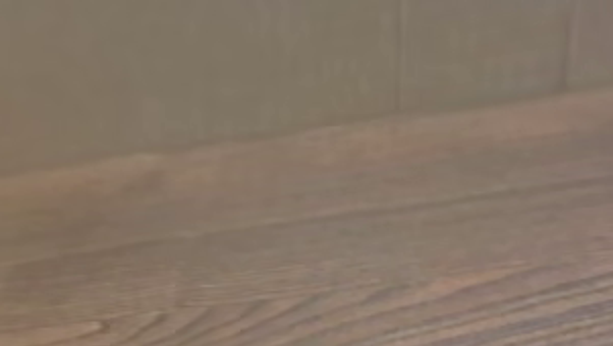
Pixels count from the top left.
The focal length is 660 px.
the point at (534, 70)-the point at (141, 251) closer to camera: the point at (141, 251)
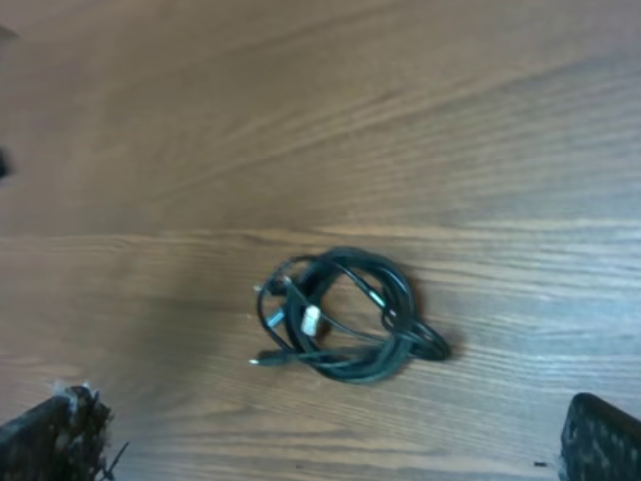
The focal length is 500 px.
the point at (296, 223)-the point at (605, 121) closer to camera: the point at (605, 121)
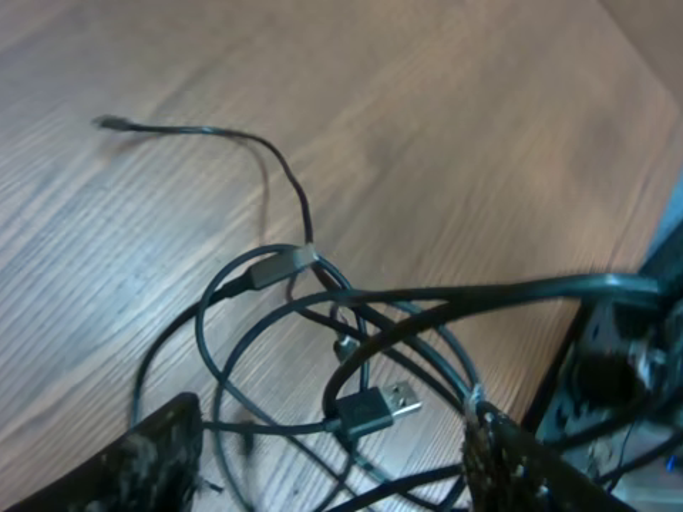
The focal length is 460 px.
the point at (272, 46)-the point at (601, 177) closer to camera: the point at (272, 46)
